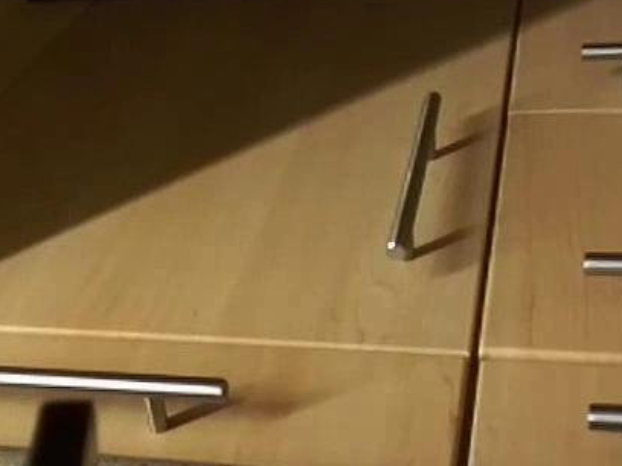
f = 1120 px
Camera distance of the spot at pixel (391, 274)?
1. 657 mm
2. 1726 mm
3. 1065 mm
1
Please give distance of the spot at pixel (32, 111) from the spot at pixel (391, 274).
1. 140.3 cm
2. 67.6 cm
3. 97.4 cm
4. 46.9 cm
4
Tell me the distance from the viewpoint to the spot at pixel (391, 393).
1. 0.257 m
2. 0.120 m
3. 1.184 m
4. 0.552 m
4
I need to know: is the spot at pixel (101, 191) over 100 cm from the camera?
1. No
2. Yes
1
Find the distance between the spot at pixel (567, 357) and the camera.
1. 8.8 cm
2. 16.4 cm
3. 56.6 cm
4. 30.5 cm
3
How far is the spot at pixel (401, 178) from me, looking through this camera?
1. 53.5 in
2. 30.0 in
2
